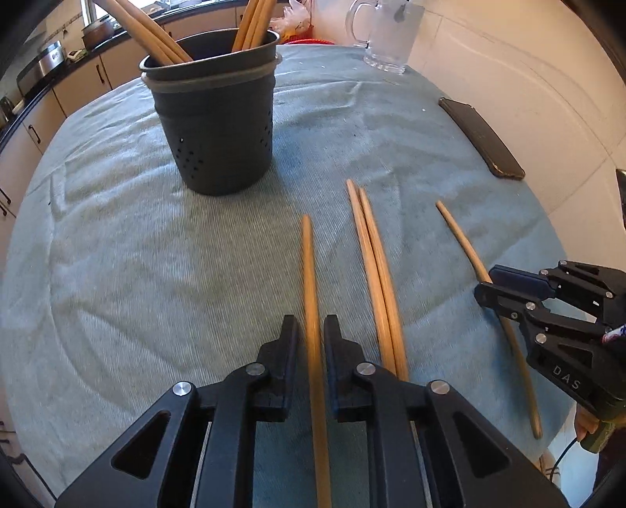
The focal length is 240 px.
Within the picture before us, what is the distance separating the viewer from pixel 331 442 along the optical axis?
10.3 cm

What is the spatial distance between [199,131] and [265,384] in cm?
12.6

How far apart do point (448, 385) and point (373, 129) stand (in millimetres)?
230

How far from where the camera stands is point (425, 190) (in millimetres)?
184

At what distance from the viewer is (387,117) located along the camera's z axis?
22.7 centimetres

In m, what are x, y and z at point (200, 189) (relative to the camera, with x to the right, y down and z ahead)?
(-0.078, -0.050, 0.152)

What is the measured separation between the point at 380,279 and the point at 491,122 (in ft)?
1.550

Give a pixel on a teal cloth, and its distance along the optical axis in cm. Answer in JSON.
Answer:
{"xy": [157, 254], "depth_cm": 13.6}

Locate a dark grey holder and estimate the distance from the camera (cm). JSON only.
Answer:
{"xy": [219, 129], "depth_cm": 11.0}

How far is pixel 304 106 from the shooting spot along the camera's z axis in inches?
8.54

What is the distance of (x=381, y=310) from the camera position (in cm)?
13.2

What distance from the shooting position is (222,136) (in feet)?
0.379

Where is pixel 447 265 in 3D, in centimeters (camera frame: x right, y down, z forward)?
(9.8, 0.3, 15.6)

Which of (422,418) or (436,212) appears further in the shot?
(436,212)

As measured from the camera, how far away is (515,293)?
115 mm

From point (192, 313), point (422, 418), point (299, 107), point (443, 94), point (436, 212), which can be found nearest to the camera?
point (422, 418)

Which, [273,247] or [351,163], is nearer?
[273,247]

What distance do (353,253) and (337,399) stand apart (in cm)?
9.7

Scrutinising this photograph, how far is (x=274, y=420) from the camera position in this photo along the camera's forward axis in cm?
6.8
